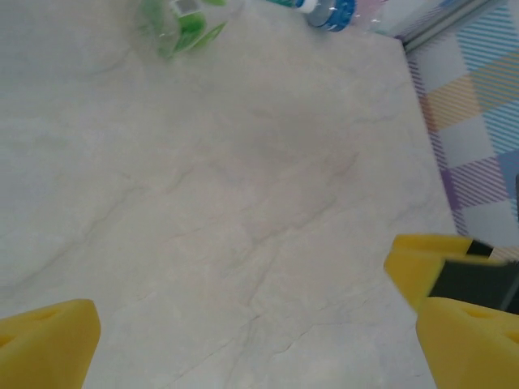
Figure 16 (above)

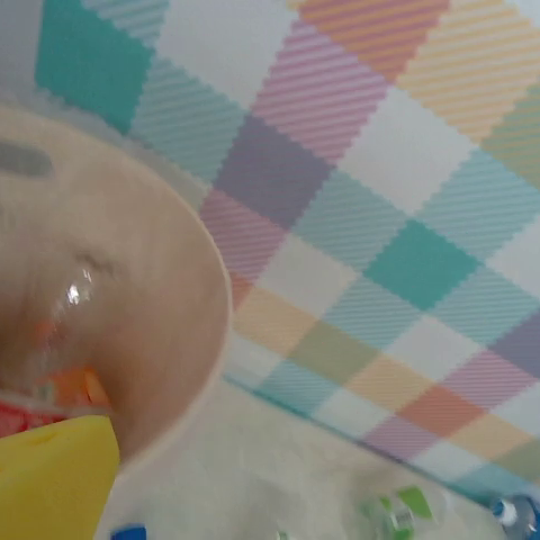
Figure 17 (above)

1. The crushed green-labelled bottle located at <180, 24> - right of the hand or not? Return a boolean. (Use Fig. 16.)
False
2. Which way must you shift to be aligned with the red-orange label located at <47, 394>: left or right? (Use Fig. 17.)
Left
